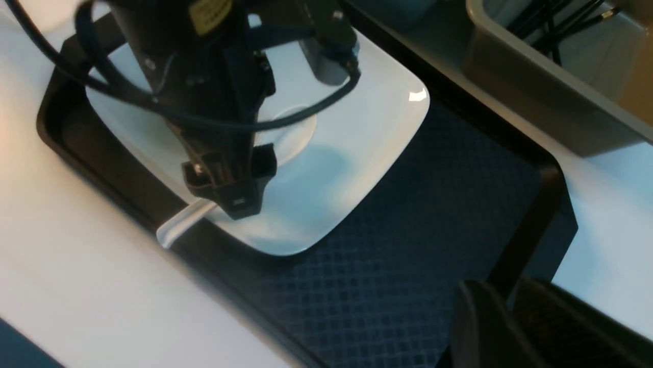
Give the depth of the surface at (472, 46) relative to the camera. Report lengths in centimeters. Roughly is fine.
44 centimeters

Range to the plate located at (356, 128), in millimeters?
426 millimeters

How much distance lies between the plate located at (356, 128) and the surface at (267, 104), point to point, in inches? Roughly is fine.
3 inches

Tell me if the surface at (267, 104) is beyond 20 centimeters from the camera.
Yes

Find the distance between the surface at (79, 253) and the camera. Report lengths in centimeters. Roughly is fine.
35 centimeters

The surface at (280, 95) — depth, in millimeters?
426 millimeters

